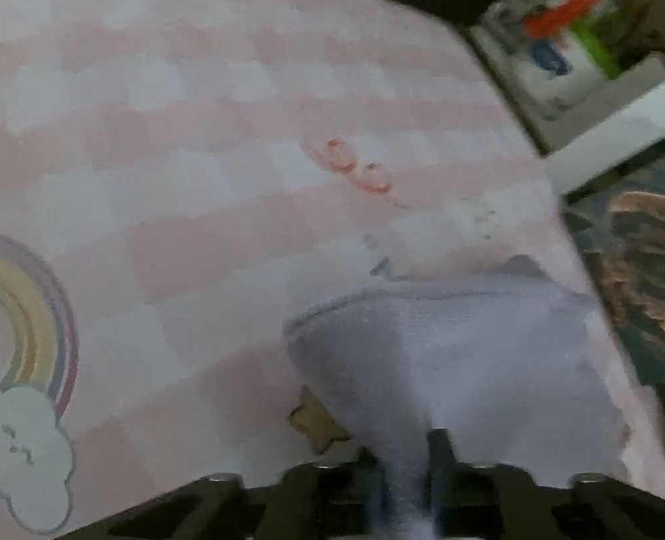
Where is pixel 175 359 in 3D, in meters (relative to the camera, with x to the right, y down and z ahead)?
(-0.049, 0.026, 0.147)

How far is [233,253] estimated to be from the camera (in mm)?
178

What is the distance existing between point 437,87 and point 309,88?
0.140 metres

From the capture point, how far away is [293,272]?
191 mm

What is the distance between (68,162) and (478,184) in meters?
0.253

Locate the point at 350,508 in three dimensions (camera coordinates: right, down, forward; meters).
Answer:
(0.002, 0.047, 0.091)

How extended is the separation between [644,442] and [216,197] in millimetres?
364

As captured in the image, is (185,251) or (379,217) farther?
(379,217)

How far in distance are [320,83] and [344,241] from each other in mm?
101

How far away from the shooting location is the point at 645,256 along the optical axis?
0.346m

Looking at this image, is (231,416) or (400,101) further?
(400,101)

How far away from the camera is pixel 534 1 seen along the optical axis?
0.531 metres

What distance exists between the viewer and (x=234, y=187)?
19.2 cm

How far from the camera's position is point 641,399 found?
34.9 cm

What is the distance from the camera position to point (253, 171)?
201 millimetres

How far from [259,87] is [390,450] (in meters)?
0.180

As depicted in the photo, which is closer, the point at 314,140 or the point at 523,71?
the point at 314,140

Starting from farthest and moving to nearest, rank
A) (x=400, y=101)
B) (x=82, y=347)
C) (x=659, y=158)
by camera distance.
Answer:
(x=659, y=158)
(x=400, y=101)
(x=82, y=347)

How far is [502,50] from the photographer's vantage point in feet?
1.633

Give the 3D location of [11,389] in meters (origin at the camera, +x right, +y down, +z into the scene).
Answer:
(-0.089, 0.029, 0.113)

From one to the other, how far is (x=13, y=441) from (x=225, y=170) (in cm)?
12.6

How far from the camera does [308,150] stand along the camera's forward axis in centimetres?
22.9

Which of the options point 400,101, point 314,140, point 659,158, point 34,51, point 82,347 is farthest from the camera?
point 659,158
